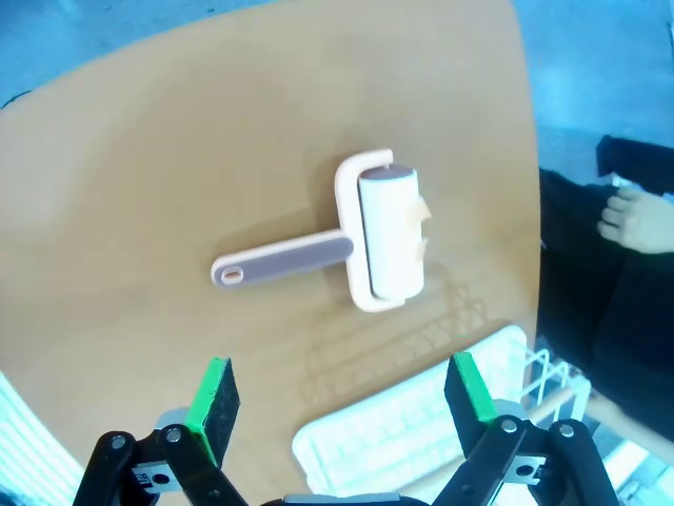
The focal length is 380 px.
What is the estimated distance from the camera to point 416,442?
1.423ft

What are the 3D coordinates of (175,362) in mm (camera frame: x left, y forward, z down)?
(144, 314, 92)

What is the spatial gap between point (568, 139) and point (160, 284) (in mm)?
1788

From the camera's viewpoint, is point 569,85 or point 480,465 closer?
point 480,465

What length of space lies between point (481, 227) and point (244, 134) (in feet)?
0.823

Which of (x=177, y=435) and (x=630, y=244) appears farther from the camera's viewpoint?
(x=630, y=244)

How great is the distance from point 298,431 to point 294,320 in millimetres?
142

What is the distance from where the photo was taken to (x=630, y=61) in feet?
4.798

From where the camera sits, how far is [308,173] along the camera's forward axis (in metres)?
0.297

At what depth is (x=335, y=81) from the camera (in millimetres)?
277

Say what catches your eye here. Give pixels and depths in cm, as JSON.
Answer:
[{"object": "lint roller", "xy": [357, 242], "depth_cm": 30.1}]

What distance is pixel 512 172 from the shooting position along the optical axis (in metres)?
0.367

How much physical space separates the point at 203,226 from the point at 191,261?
0.031 m

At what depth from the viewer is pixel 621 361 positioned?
1.624ft

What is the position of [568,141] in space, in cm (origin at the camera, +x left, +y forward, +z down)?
(-107.0, 147.9, -54.0)

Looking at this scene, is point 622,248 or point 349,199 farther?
point 622,248

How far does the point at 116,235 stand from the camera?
0.855 ft

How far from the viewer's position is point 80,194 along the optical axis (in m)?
0.240
